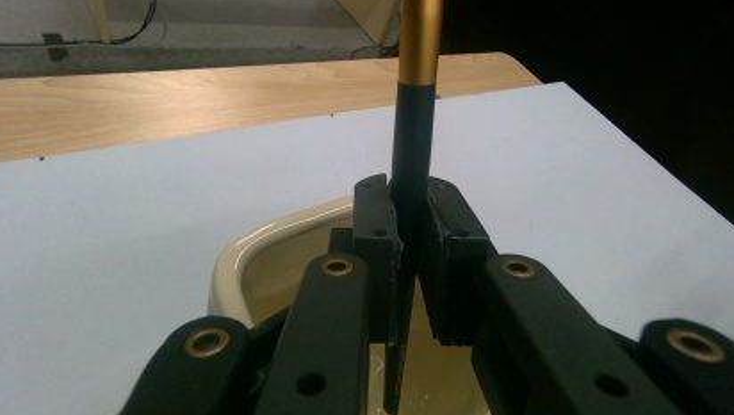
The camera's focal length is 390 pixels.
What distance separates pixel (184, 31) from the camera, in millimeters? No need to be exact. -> 1487
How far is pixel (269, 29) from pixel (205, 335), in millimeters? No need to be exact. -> 1874
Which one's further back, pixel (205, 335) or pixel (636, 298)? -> pixel (636, 298)
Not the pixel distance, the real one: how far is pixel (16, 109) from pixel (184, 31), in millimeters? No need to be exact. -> 1452
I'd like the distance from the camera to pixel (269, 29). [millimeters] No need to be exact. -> 1701
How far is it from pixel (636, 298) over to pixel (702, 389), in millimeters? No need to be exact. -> 328
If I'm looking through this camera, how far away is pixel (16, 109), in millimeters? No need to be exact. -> 261
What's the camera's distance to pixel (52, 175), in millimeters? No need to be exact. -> 218
